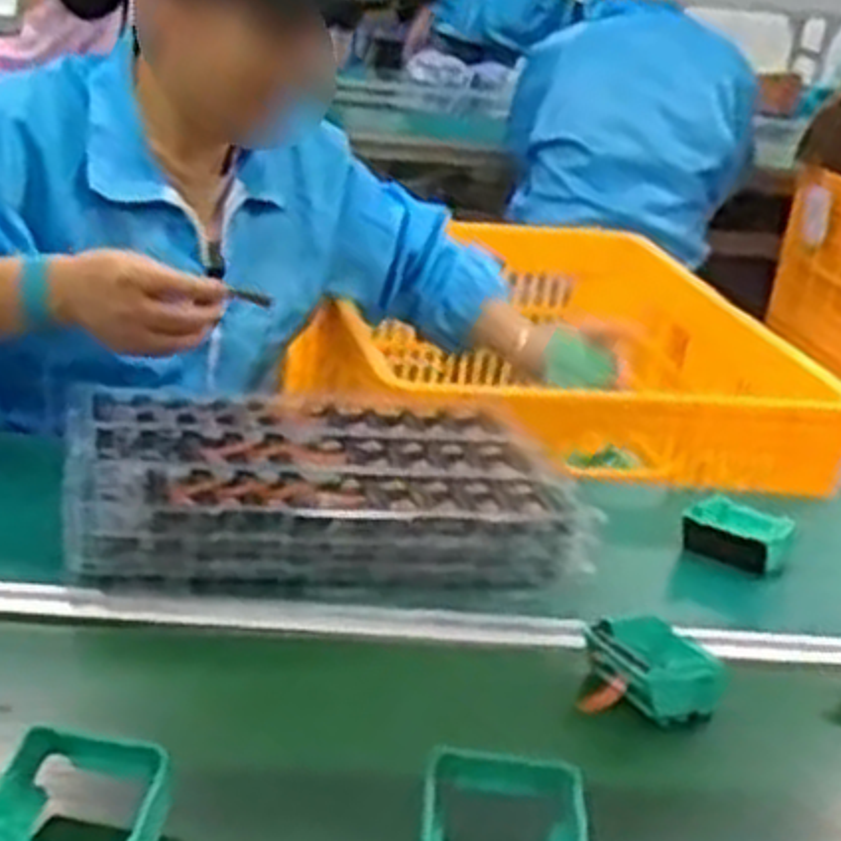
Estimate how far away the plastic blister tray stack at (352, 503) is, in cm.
112.0
